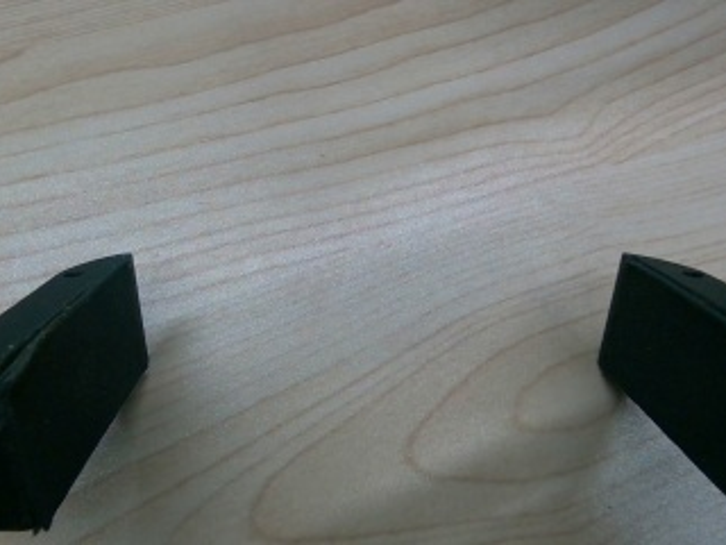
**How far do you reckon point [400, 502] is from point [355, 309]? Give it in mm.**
42 millimeters.

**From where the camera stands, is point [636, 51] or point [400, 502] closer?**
Point [400, 502].

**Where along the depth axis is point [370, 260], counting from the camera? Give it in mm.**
122 millimeters.

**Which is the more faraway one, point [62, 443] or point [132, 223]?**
Point [132, 223].

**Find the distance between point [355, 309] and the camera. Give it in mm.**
116 millimeters.

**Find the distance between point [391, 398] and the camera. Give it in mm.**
107 millimeters.

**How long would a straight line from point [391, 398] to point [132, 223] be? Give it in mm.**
77 millimeters.

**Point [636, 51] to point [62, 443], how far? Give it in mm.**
188 millimeters.

